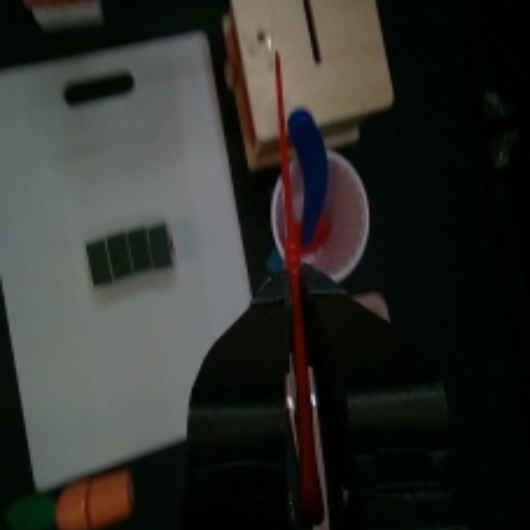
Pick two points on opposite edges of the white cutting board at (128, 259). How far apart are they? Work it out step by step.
Physical span ≈ 27.1 cm
Edge pixels: (3, 280), (238, 241)
Apparent span = √((238 − 3)² + (280 − 241)²) = 238 px
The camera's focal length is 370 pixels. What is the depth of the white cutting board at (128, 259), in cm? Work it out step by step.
Distance from the camera = focal length × physical span ÷ apparent span = 370 × 27.1 ÷ 238 = 42.1 cm
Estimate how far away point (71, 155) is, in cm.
42.9
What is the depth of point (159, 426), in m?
0.438
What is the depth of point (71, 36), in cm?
43.3
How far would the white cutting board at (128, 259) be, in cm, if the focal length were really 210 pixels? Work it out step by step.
Distance from the camera = focal length × physical span ÷ apparent span = 210 × 27.1 ÷ 238 = 23.9 cm
